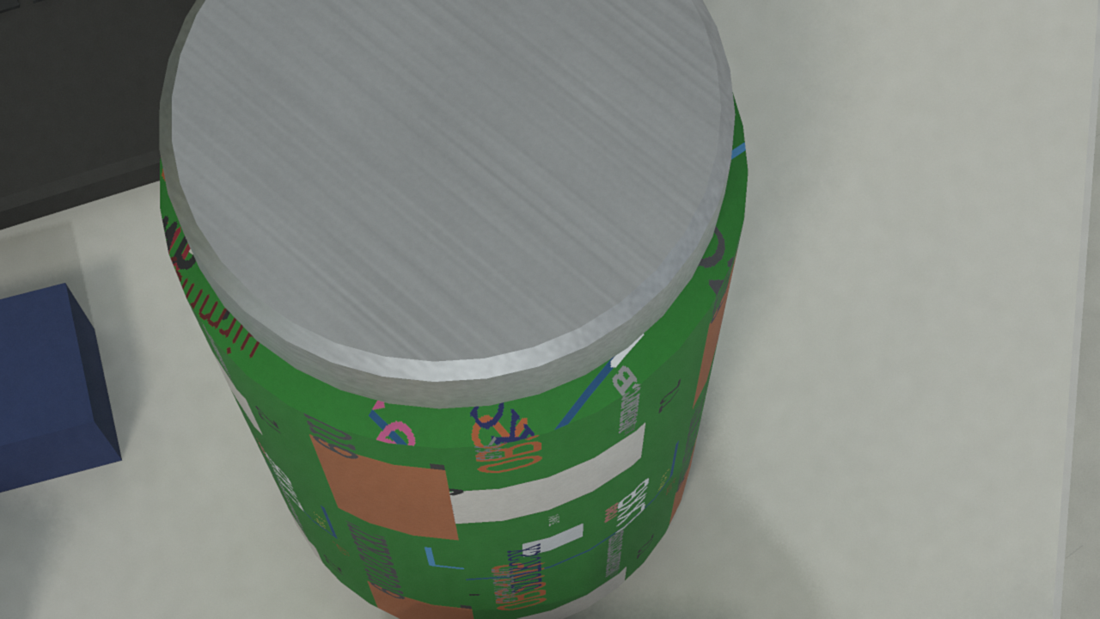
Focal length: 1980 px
Identify whichever of the jar seen at (461, 276) and the surface at (1004, 97) lies farther from the camera. surface at (1004, 97)
Identify whichever of the surface at (581, 274) and the surface at (1004, 137) lies farther from the camera. surface at (1004, 137)
Identify whichever of the surface at (670, 485) and the surface at (278, 300) lies farther from the camera. surface at (670, 485)
Identify whichever of the surface at (495, 328) and the surface at (129, 165) lies farther from the camera. surface at (129, 165)
